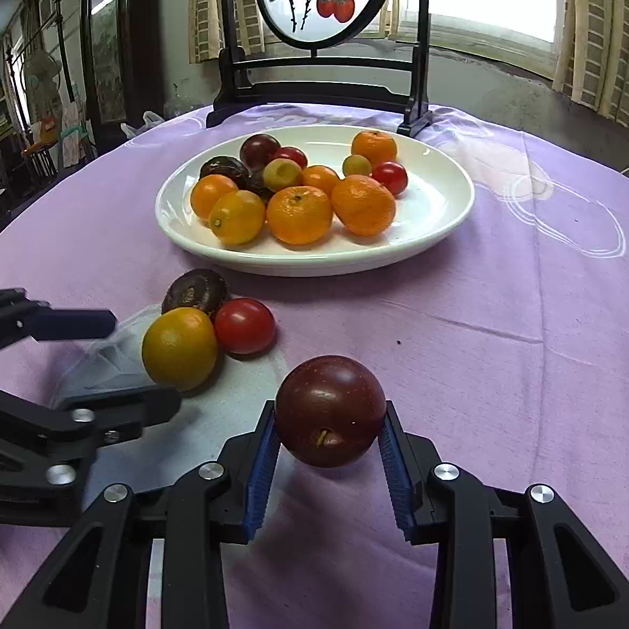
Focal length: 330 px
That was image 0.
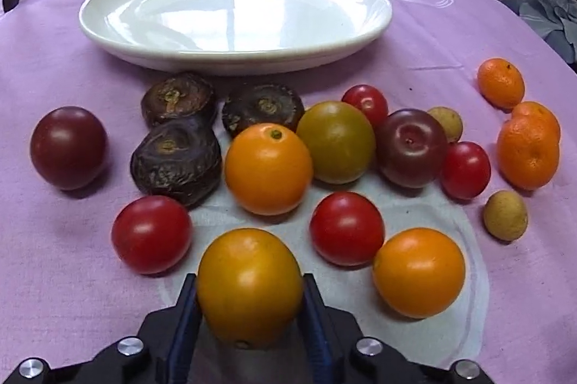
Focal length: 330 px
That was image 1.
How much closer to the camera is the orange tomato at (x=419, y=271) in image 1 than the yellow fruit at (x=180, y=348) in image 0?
30mm.
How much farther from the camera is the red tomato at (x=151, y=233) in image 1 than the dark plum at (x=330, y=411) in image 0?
22mm.
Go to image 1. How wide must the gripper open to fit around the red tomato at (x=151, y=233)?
32mm.
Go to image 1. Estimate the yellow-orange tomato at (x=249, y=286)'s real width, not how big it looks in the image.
34mm.
